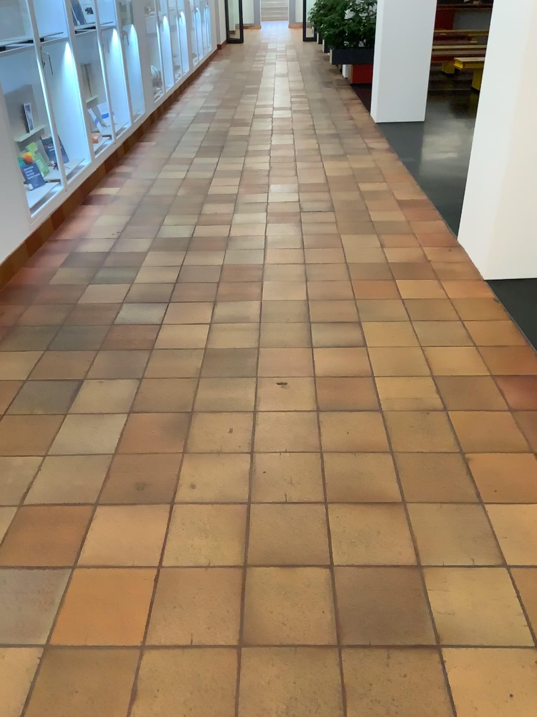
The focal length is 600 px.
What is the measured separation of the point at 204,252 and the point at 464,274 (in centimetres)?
160

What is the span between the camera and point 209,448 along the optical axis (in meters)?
2.20

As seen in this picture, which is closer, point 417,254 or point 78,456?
point 78,456

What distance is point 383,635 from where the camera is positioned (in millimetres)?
1532

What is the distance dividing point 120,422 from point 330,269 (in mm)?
1712

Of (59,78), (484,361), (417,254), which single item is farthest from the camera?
(59,78)

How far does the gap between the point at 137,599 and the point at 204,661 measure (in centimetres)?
27

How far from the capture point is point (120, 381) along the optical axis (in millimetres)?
2588

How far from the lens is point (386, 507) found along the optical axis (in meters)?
1.92

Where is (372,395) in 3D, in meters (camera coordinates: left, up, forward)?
(-0.43, -0.18, 2.44)

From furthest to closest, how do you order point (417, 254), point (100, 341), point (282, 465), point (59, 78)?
point (59, 78) → point (417, 254) → point (100, 341) → point (282, 465)

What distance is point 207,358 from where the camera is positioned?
272 cm

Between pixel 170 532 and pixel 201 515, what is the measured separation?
0.11 m

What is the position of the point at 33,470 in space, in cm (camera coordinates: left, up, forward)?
(83, -42, 211)

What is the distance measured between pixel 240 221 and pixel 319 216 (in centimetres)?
57

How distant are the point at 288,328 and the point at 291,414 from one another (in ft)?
2.29

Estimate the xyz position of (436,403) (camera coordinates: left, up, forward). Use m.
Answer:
(-0.68, -0.21, 2.38)

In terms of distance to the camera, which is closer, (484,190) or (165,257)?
(484,190)

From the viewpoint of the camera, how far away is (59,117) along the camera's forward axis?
4.25 meters

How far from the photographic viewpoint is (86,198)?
4805 millimetres

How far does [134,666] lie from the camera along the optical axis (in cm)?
148

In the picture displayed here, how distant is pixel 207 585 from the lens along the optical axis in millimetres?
1684

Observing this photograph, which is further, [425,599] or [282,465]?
[282,465]
